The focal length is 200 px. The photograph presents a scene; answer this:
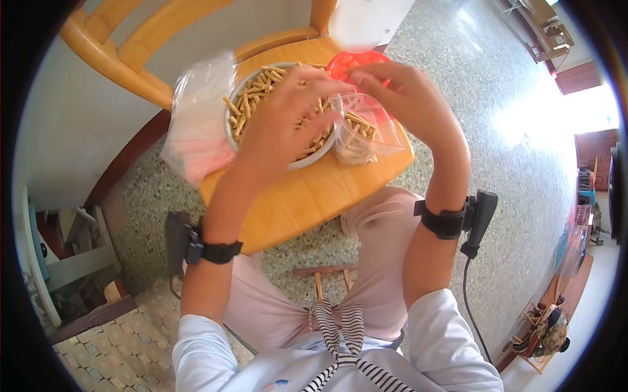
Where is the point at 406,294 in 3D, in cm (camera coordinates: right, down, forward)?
(13.4, 15.3, 25.9)

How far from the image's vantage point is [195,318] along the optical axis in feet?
0.603

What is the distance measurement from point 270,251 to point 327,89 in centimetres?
73.3

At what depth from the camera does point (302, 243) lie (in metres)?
0.792

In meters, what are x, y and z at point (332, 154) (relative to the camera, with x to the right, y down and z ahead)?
(0.024, -0.072, 0.357)

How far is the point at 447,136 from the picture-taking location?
0.506 ft

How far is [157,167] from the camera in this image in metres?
0.711

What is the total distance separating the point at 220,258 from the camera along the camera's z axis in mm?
204

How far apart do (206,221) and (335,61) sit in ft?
1.118

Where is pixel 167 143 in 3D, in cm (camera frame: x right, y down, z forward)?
(-30.2, -10.1, 30.8)

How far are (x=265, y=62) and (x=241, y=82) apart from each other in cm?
10.9

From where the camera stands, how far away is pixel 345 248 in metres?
0.804

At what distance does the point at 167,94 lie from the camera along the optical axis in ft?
0.913

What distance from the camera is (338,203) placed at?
367mm

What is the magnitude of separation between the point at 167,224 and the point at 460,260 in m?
1.204

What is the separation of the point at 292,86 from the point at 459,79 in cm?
121.1

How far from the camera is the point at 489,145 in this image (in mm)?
845
